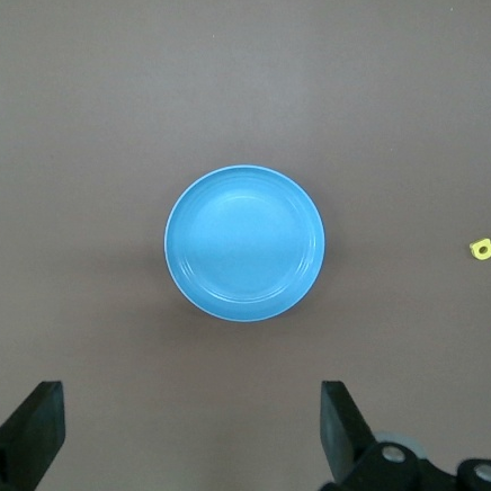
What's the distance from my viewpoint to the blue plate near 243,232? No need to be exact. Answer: 56 centimetres.
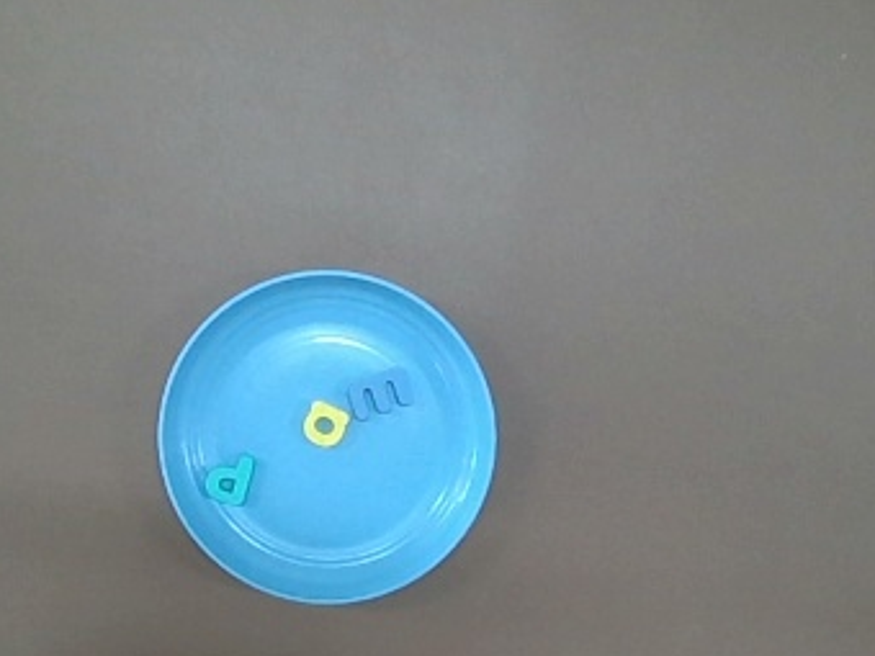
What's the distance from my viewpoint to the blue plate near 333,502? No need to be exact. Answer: 61 centimetres.
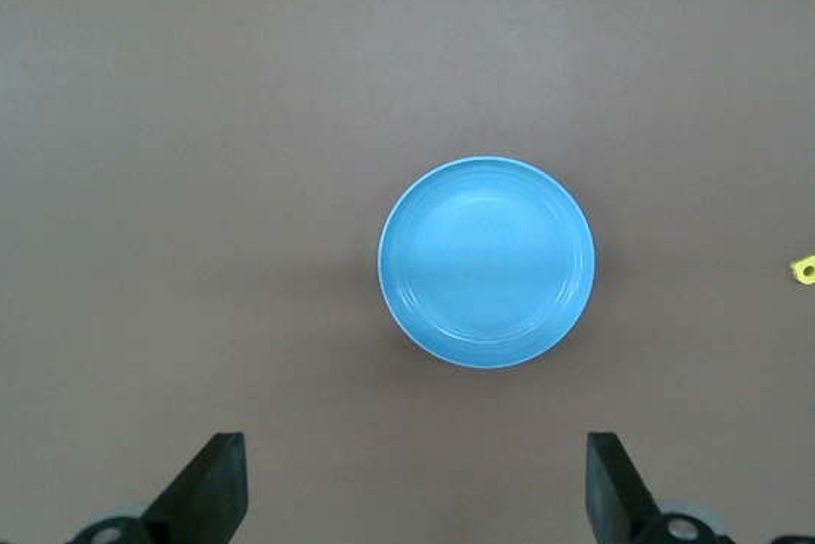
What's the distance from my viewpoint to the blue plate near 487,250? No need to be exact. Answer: 54 centimetres.
